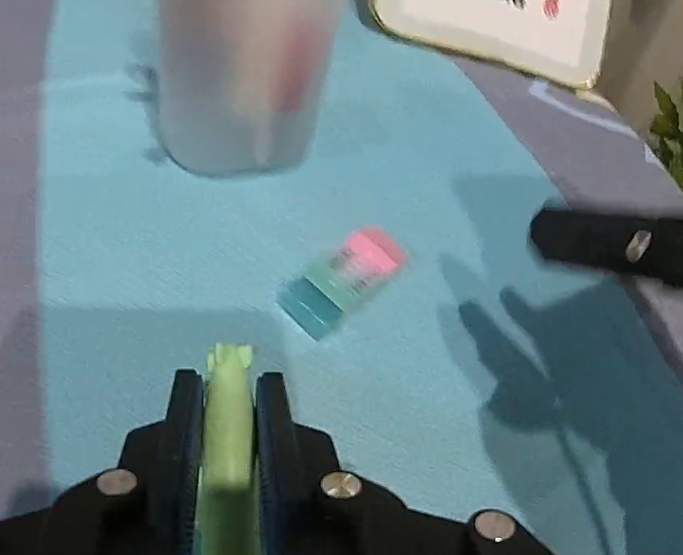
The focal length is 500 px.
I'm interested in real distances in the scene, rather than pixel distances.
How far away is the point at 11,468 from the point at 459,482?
0.13 metres

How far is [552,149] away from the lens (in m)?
0.28

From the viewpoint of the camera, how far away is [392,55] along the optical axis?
0.30m

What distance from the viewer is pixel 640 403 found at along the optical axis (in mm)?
183

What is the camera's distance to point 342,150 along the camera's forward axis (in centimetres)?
22.6

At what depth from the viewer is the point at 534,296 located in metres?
0.20

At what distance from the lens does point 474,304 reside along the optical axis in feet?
0.62

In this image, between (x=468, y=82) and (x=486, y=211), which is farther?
(x=468, y=82)

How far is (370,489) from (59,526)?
0.05m

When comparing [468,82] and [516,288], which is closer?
[516,288]

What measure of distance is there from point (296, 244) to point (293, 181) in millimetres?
34

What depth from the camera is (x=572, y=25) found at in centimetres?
31.7

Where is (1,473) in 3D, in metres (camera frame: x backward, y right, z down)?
(-0.109, -0.092, 0.057)

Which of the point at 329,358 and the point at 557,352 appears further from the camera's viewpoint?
the point at 557,352

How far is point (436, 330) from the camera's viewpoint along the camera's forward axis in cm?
17.8

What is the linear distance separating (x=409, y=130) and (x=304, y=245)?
10.2 cm

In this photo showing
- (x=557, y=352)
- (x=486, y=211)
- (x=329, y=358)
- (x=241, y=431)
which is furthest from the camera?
(x=486, y=211)

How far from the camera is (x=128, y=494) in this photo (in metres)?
0.07

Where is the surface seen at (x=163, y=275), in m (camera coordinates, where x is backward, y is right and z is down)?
(-0.163, -0.060, -0.001)

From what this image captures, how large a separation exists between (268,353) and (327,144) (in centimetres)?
11.2

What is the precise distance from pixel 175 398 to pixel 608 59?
38.44 inches

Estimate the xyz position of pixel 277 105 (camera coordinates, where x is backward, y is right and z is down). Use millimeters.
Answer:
(-178, -22, -64)

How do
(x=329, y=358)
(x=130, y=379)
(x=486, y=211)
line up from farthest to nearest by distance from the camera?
(x=486, y=211), (x=329, y=358), (x=130, y=379)
